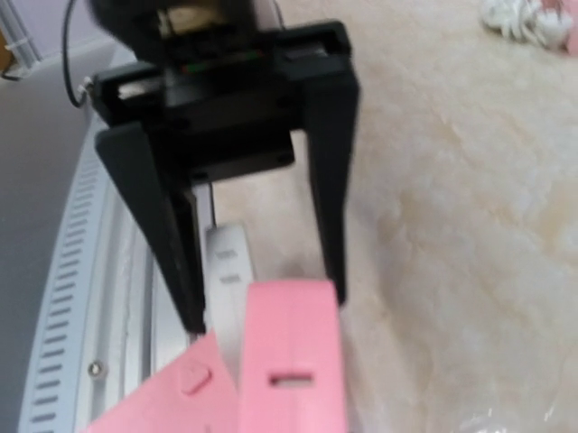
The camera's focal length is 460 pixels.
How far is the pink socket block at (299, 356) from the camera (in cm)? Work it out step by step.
Actual size ≈ 1.6 cm
Edges: (243, 356), (340, 356)
Size in the image = 340 - 243 = 97 px
Distance from the camera = focal length * actual size / size in the image = 460 * 1.6 / 97 = 7.6 cm
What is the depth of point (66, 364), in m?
0.26
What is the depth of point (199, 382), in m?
0.18
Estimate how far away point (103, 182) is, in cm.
38.3
